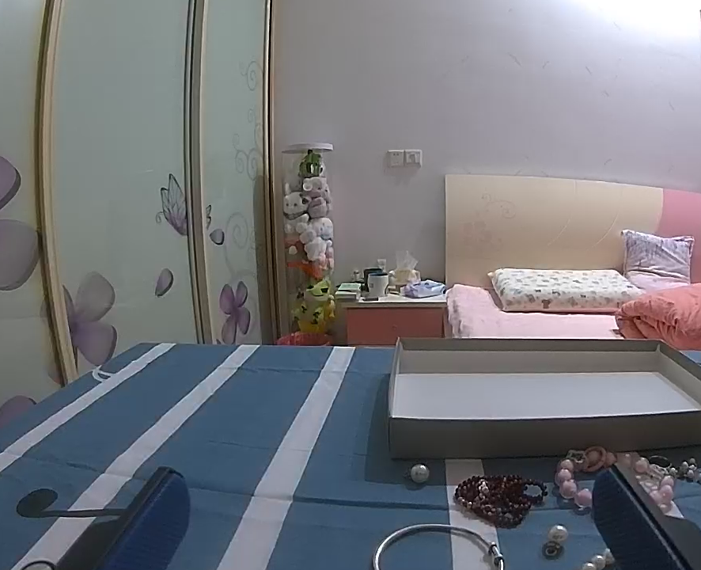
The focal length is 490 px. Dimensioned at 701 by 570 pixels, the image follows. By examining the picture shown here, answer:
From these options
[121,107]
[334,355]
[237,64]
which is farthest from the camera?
[237,64]

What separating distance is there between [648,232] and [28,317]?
8.435 feet

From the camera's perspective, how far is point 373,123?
236.3cm

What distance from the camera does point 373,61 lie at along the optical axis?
7.571 feet

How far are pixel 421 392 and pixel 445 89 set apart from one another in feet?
7.07

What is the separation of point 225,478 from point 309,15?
2.54 metres

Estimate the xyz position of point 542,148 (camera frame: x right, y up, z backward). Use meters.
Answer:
(0.950, 0.710, -2.260)

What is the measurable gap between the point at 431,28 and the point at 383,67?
1.081 feet

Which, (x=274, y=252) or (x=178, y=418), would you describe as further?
(x=274, y=252)

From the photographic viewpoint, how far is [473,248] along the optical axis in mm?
2322

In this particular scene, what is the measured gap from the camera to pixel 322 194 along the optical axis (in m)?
2.26

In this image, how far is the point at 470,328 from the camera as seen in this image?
5.636 ft

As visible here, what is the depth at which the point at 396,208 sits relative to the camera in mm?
2414

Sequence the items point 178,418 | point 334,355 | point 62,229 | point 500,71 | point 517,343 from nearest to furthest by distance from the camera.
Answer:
point 178,418 → point 517,343 → point 334,355 → point 62,229 → point 500,71

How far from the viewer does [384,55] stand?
7.531 ft

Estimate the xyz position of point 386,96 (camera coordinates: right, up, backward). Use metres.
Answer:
(0.166, 0.954, -2.331)

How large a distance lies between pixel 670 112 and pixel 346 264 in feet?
6.47

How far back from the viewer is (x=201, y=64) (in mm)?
1549

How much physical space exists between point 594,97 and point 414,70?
94.5 cm

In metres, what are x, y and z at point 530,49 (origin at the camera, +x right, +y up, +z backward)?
(0.890, 1.241, -2.180)

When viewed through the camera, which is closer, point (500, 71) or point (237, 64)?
point (237, 64)

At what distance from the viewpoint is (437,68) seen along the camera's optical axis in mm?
2271
